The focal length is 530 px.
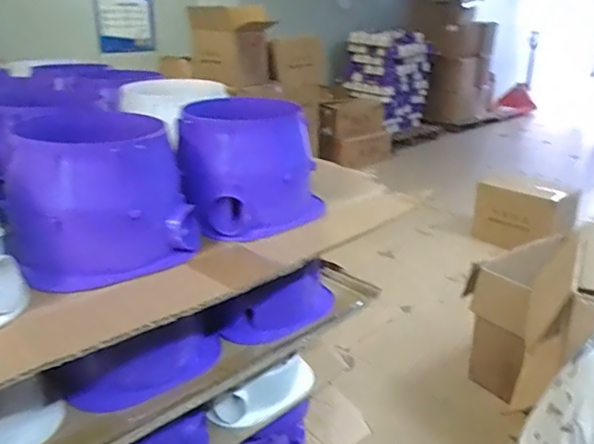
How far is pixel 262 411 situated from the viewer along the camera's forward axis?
0.554m

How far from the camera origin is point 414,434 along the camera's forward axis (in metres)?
2.169

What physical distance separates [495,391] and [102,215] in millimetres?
2133

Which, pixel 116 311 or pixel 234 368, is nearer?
pixel 116 311

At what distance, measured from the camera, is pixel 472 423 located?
209.0 centimetres

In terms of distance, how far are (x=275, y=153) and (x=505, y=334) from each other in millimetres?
2033

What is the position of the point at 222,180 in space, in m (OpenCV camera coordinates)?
(-0.063, -0.035, 0.451)

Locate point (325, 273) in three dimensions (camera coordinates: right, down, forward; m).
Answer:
(0.031, 0.056, 0.585)

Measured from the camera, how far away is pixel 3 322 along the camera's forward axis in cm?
33.3

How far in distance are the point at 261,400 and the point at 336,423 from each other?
0.554ft

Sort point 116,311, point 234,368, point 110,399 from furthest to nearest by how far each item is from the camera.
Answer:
point 234,368 > point 110,399 > point 116,311

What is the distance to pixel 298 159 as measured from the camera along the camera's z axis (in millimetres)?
465

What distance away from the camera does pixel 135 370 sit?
43.1cm

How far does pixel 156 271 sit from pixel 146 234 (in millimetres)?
29

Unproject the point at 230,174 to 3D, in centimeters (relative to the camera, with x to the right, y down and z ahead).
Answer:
(-5.6, -4.0, 44.7)

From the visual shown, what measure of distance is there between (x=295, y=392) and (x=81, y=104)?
1.195 ft

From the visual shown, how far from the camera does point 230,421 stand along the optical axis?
54.8 centimetres

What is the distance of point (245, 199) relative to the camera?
1.465 ft

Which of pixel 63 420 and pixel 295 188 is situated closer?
pixel 63 420

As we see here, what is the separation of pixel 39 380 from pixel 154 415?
88 mm

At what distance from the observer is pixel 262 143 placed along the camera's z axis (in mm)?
435

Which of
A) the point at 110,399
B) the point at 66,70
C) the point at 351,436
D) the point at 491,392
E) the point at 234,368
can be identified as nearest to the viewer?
the point at 110,399

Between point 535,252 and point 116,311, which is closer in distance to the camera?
point 116,311
